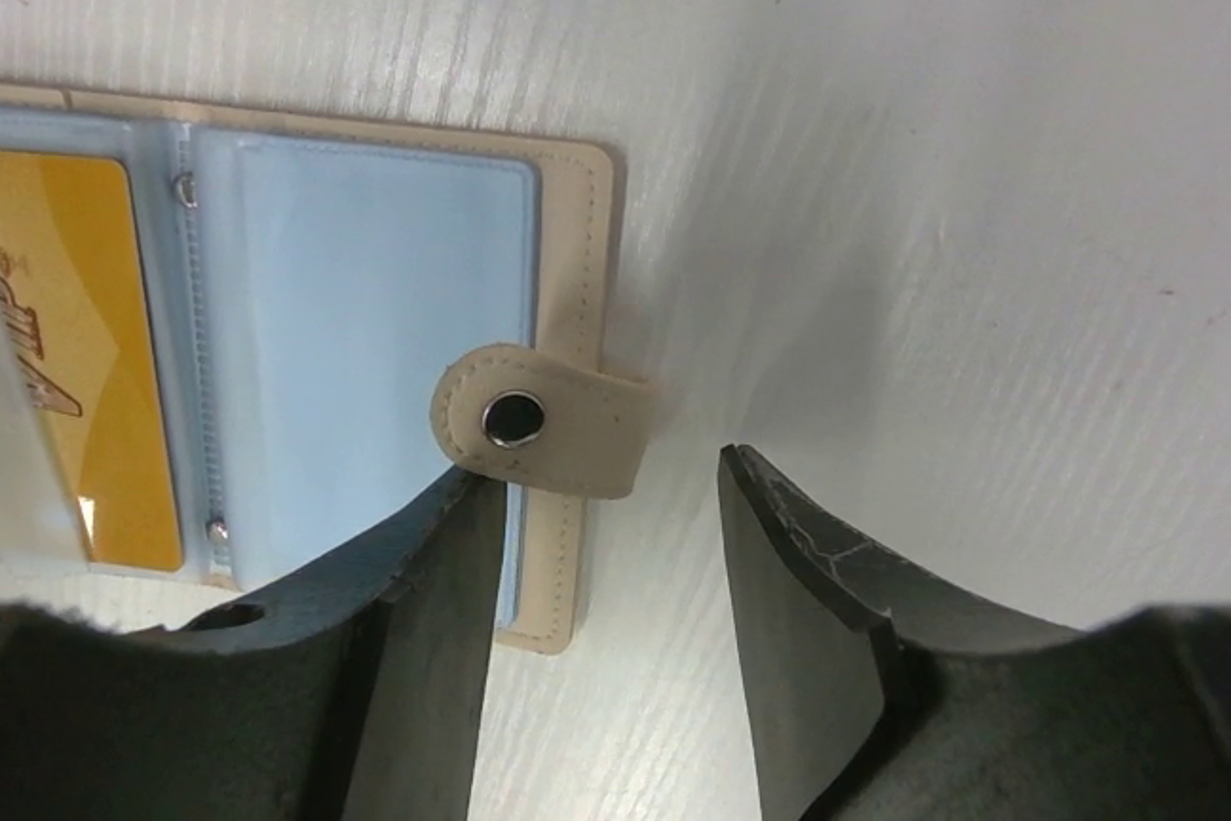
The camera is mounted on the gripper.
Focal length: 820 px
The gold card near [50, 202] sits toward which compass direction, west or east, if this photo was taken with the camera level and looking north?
west
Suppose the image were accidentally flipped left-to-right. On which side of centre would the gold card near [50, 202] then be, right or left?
right
